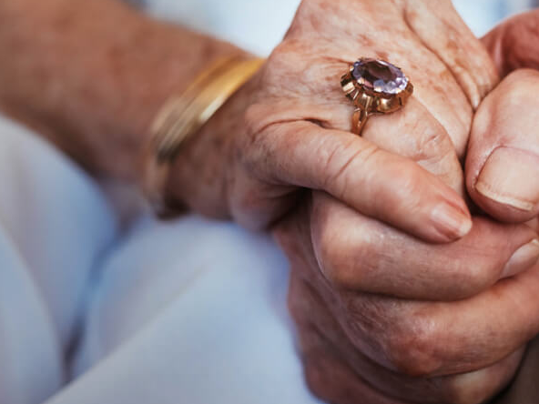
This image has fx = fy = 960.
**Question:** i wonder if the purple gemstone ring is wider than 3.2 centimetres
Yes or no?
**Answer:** No.

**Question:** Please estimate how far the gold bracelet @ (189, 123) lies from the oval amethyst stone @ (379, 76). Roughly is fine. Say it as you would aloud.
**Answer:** Nine centimetres.

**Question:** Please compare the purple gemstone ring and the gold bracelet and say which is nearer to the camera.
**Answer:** The purple gemstone ring.

